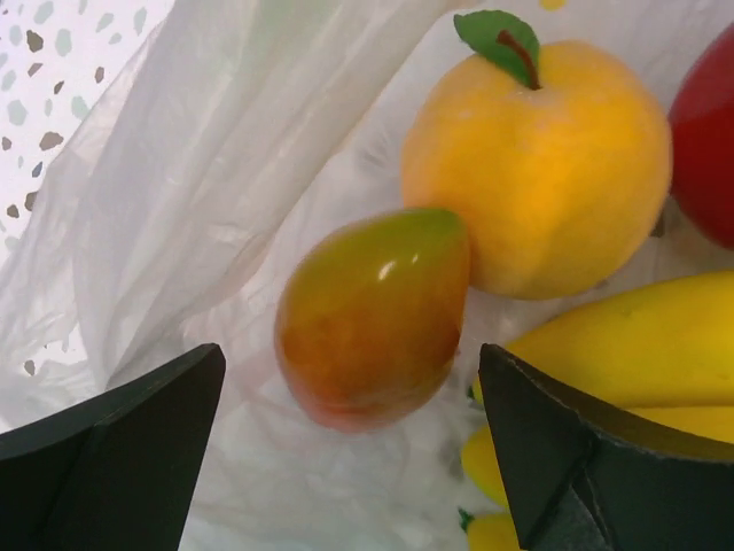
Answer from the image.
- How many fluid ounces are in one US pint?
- There are 16 US fluid ounces in one US pint.
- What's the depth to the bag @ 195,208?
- 25.0 cm
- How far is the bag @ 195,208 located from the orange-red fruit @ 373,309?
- 17.6 cm
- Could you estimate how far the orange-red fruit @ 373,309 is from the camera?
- 11.4 cm
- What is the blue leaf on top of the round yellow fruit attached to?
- The leaf is green, not blue, and it is attached at the fruit's brown stem.
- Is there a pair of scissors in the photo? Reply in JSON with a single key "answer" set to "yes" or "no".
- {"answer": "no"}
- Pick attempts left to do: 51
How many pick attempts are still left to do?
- There are 51 pick attempts left to do.
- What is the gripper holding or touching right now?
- Nothing that can be seen
